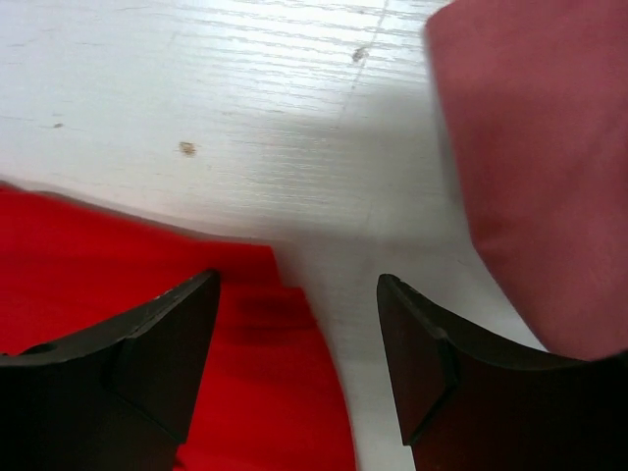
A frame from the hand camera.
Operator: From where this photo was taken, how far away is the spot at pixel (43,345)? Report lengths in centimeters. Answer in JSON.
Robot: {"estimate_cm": 8}
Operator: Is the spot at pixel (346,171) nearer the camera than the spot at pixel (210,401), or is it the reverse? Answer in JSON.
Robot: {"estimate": "spot at pixel (346,171)"}
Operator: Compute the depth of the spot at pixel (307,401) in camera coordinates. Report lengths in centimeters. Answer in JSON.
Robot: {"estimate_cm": 19}
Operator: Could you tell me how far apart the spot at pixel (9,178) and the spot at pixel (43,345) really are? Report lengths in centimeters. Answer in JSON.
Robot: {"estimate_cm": 12}
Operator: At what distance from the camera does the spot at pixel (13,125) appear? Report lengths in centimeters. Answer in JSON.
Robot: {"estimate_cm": 15}
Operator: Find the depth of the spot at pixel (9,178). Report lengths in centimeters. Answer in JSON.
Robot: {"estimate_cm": 16}
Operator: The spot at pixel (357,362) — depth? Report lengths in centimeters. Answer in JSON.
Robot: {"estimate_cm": 17}
